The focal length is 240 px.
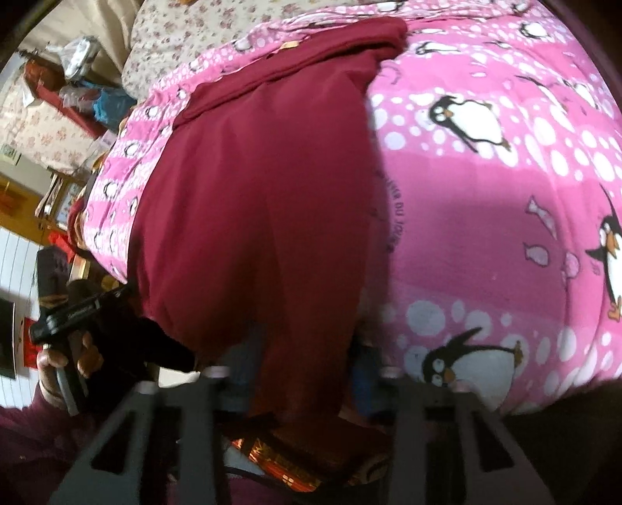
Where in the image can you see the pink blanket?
[505,194]

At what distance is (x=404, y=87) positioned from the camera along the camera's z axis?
129mm

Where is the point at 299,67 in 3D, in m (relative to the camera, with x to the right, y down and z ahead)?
(-0.001, -0.229, 0.205)

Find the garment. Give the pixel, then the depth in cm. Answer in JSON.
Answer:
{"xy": [252, 202], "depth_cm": 15.2}

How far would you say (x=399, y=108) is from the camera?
4.87 inches

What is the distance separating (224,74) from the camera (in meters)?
0.425

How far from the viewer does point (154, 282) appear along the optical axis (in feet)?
0.668

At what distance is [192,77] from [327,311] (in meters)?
0.714

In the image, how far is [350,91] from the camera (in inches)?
5.61

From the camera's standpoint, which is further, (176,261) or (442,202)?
(176,261)

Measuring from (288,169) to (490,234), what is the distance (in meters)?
0.122

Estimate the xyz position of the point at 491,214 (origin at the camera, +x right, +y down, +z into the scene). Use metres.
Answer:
(0.089, -0.024, 0.083)

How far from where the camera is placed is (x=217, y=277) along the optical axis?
15.3 centimetres

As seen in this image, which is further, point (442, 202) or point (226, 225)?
point (226, 225)

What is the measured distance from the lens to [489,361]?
71 mm

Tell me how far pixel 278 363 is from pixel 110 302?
219 mm

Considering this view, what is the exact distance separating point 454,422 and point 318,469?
46.9 centimetres

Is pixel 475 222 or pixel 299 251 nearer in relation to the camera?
pixel 475 222

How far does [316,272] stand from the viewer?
0.403 ft
